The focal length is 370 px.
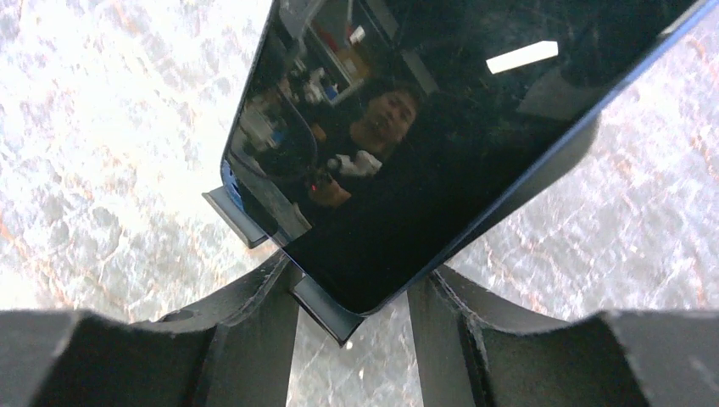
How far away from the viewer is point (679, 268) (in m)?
0.177

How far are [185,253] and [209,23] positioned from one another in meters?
0.109

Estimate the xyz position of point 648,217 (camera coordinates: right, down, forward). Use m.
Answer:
(0.143, 0.006, 0.179)

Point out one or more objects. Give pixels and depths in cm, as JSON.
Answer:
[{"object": "blue-edged phone", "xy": [442, 144], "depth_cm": 7.7}]

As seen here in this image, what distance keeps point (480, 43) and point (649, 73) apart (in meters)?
0.181

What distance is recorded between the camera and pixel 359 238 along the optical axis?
100 mm

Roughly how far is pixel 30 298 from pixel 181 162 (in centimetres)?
8.5

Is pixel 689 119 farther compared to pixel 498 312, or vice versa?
pixel 689 119

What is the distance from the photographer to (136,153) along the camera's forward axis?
0.165 m

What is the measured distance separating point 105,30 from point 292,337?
166mm

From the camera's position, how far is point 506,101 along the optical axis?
0.220 feet

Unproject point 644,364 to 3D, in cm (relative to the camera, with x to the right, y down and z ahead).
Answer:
(2.5, 1.4, 3.2)

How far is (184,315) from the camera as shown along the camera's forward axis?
7.3 centimetres

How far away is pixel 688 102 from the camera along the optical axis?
0.612 feet

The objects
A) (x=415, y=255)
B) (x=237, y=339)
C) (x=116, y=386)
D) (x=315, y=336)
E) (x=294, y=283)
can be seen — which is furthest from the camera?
(x=315, y=336)

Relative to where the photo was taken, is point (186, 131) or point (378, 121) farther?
point (186, 131)

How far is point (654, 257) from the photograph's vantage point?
6.96 inches

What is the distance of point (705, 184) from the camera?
0.599 ft
